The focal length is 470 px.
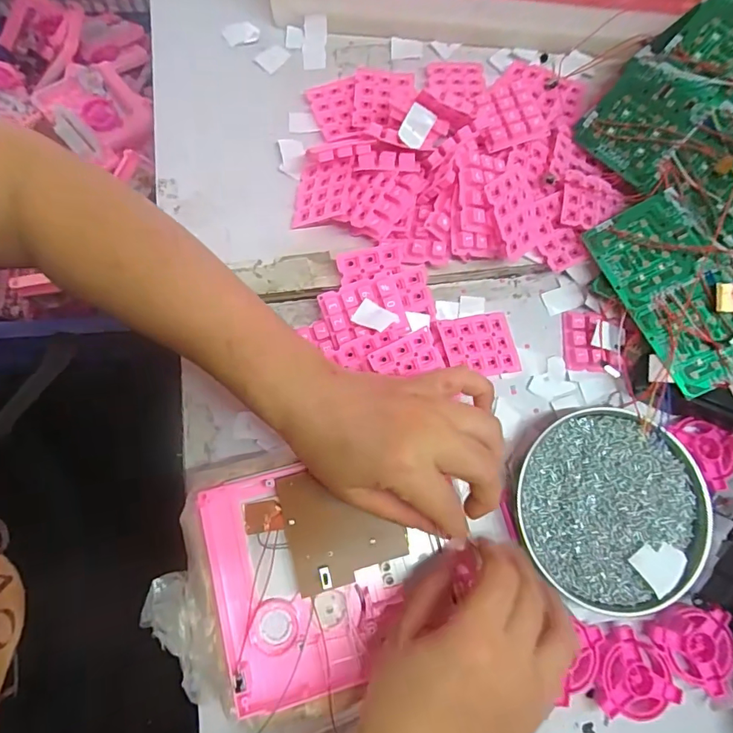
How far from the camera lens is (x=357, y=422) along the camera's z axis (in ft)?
0.843

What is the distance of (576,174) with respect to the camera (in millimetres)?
379

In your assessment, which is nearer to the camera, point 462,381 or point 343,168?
point 462,381

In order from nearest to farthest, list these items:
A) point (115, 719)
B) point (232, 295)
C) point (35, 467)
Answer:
point (232, 295) < point (115, 719) < point (35, 467)

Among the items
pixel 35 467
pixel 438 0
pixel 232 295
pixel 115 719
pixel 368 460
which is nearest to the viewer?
pixel 368 460

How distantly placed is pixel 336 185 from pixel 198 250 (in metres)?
0.129

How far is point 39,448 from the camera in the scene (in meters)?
0.376

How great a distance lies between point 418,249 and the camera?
363 mm

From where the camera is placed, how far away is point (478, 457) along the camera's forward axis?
259mm

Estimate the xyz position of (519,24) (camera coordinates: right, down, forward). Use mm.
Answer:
(139, -311, 426)

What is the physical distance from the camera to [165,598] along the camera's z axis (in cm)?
30.7

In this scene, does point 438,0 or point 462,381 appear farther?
point 438,0

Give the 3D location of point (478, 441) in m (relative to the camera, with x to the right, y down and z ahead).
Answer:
(0.063, 0.042, 0.262)

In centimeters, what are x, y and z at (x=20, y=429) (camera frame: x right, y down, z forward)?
(-27.2, 5.0, 36.9)

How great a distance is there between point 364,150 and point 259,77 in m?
0.155

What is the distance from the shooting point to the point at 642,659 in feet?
1.034

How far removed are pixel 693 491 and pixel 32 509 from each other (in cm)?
50.3

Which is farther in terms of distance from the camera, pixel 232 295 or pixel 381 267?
pixel 381 267

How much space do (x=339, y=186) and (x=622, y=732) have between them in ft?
1.429

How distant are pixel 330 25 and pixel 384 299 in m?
0.280

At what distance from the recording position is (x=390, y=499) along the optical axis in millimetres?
271

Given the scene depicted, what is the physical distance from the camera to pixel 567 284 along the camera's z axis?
1.278 ft

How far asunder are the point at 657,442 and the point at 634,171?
21.6 centimetres
